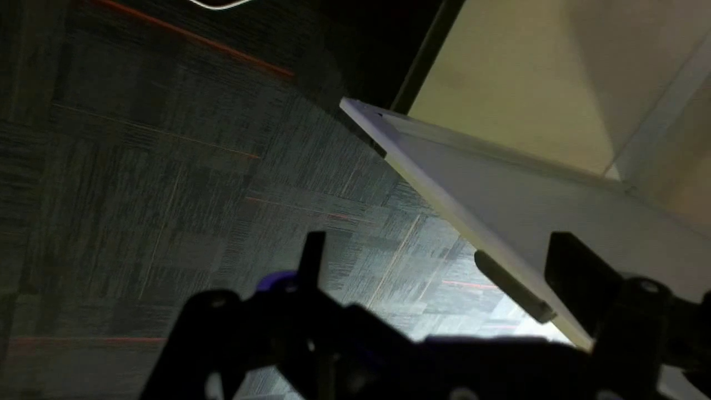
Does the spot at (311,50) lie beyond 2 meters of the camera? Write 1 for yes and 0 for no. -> 0
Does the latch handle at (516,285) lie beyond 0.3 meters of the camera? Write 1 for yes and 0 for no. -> 0
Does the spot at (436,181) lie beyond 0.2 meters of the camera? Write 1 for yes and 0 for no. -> 1
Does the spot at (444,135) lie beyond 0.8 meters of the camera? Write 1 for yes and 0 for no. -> 0
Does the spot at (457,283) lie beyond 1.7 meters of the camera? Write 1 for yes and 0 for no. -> 1
